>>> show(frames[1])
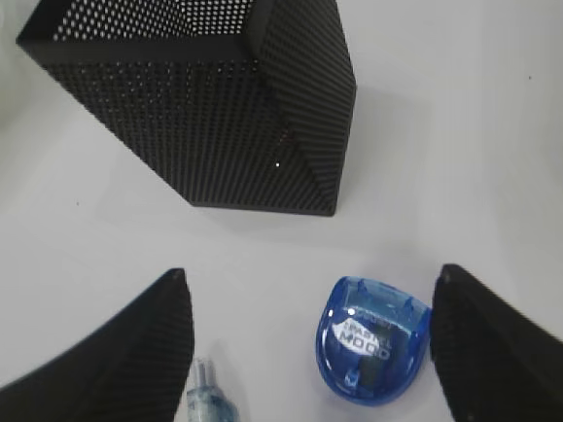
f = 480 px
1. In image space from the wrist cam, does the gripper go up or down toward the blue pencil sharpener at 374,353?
down
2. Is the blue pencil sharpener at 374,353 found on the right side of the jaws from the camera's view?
yes
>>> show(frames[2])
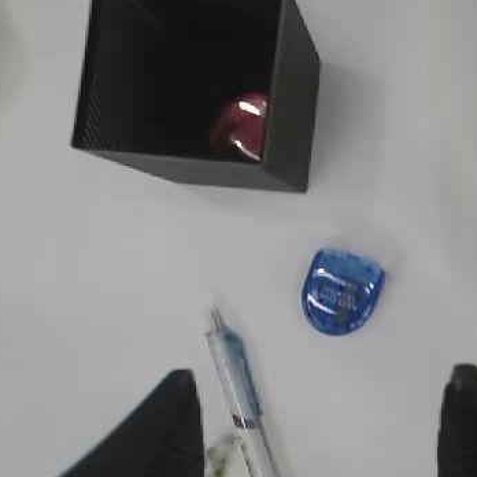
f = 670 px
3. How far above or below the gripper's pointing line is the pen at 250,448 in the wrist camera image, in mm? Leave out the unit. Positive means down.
+157
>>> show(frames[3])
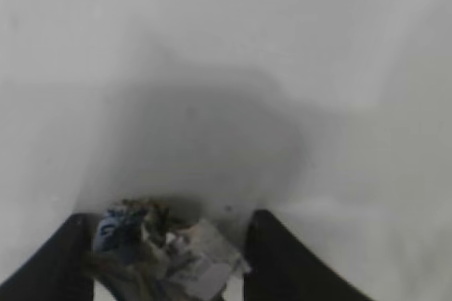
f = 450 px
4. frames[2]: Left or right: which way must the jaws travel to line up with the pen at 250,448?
left
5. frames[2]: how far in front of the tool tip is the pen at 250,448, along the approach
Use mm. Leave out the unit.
164
